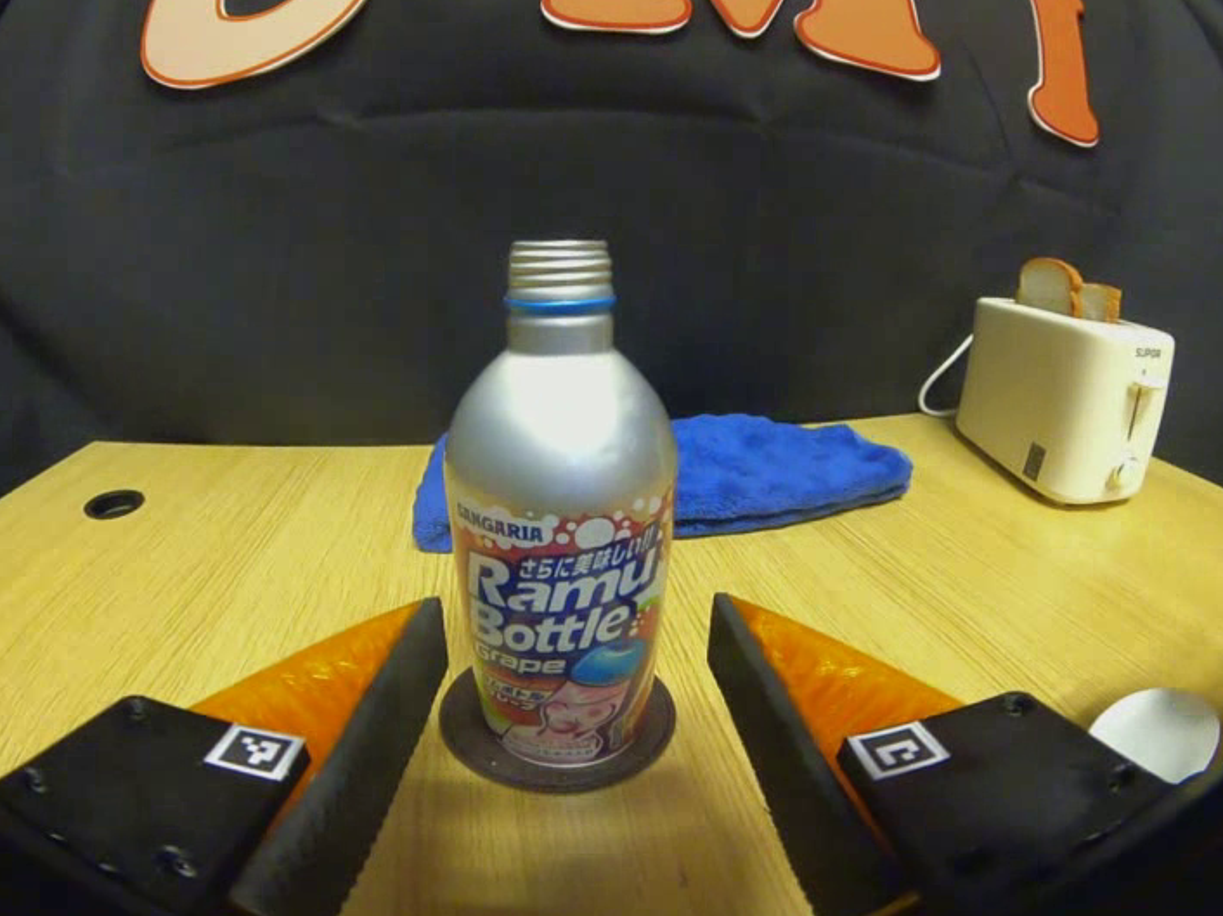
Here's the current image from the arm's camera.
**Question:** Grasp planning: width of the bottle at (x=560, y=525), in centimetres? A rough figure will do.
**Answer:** about 5 cm

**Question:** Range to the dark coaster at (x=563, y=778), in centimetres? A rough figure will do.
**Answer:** about 14 cm

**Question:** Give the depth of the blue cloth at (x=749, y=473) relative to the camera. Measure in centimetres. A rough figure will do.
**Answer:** about 35 cm

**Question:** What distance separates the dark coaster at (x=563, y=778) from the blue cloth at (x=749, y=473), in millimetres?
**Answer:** about 252 mm

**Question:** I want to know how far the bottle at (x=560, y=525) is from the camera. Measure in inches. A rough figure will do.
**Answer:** about 4 in

